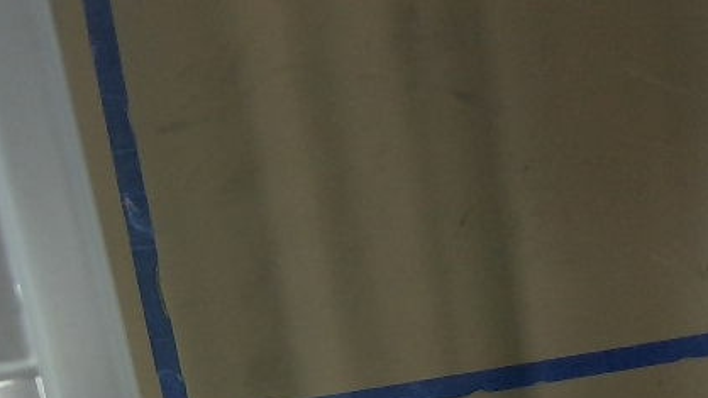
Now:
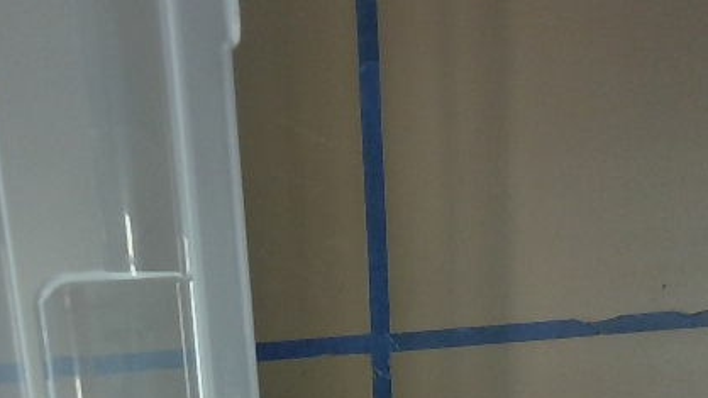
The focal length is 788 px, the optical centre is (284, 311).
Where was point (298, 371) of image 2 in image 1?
[653, 382]
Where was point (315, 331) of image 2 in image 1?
[674, 329]
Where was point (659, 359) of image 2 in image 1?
out of view
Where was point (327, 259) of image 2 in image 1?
[688, 239]
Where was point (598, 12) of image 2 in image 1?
out of view
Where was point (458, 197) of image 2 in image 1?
out of view
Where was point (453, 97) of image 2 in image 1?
out of view
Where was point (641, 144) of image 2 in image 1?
out of view
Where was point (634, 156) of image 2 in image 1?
out of view
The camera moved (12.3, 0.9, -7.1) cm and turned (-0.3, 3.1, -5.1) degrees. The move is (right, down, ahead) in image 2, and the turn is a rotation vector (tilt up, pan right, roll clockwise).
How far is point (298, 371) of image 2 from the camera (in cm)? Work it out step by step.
Match in image 1: (653, 382)
Lens distortion: small
With the camera's turn undone = (653, 382) rotated by (0.3, -3.1, 5.1) degrees = (595, 406)
Disparity in x = 595 - 298 = 297 px
Pixels from centre = 595 - 284 = 311 px
Depth = (focal length * move right - pixels from centre * move ahead) / disparity = (788 * 12.3 - 311 * (-7.1)) / 297 = (9692.4 - (-2208.1)) / 297 = 11900.5 / 297 = 40.1 cm
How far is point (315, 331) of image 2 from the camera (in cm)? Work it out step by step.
Match in image 1: (674, 329)
Lens distortion: small
With the camera's turn undone = (674, 329) rotated by (0.3, -3.1, 5.1) degrees = (619, 356)
Disparity in x = 619 - 315 = 304 px
Pixels from centre = 619 - 284 = 335 px
Depth = (focal length * move right - pixels from centre * move ahead) / disparity = (788 * 12.3 - 335 * (-7.1)) / 304 = (9692.4 - (-2378.5)) / 304 = 12070.9 / 304 = 39.7 cm
